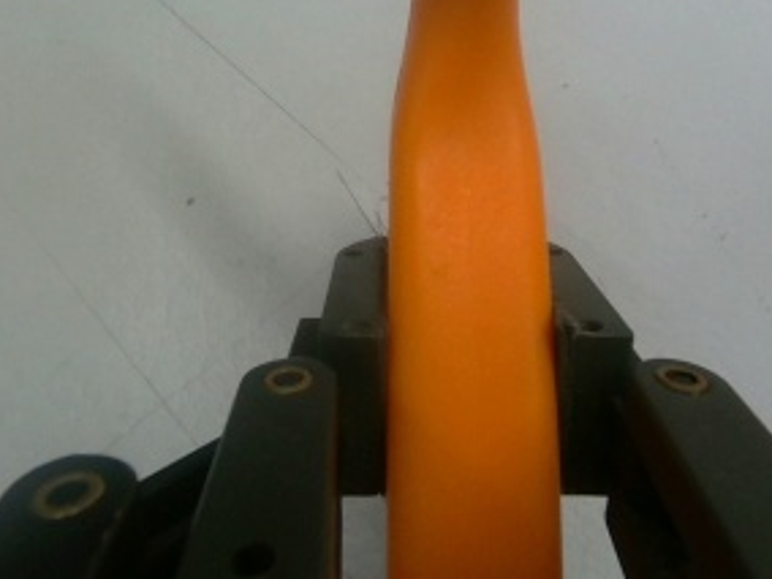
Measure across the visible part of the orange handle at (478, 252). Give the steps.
True size ≈ 2.2 cm
Opposite edges: (390, 252), (545, 252)
Size in pixels = 545 − 390 = 155 px
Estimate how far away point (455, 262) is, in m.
0.084
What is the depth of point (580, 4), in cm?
24.3
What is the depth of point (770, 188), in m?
0.203
